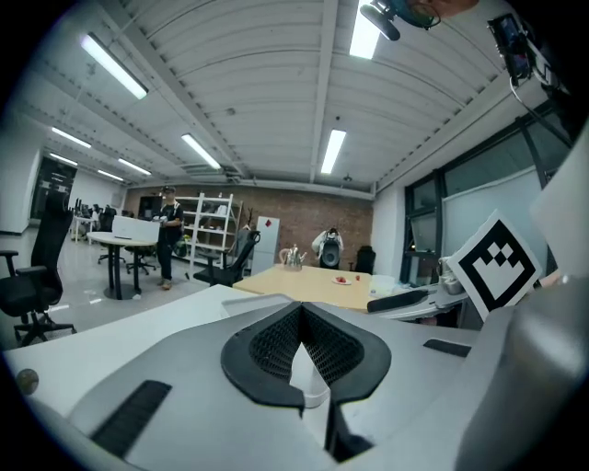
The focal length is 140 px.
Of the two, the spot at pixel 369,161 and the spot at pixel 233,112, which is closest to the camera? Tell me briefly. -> Closer: the spot at pixel 233,112
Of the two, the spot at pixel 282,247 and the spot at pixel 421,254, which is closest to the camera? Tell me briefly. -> Closer: the spot at pixel 421,254
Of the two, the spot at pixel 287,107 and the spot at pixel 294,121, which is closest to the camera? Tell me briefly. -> Closer: the spot at pixel 287,107
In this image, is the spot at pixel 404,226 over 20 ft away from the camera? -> No.
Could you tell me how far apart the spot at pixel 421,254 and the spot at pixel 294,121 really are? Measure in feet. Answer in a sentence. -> The distance is about 10.7 ft.
